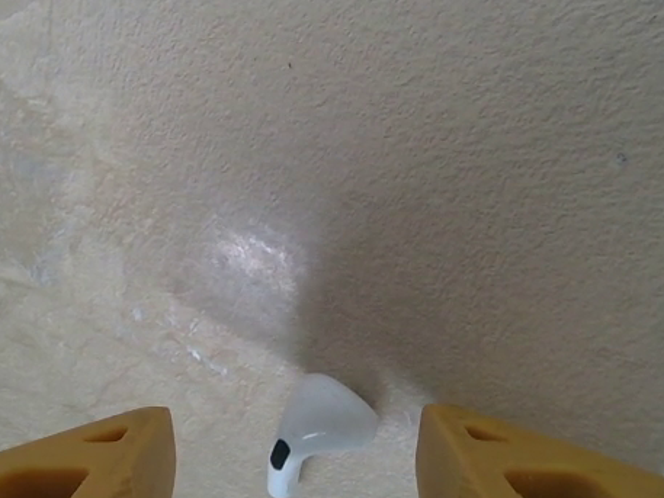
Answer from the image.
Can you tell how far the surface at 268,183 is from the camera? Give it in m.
0.103
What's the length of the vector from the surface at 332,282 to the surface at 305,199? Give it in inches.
0.6
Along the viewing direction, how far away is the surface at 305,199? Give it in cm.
10.1
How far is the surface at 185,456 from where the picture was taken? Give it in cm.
13.0
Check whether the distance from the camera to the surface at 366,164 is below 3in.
no
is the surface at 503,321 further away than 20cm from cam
no
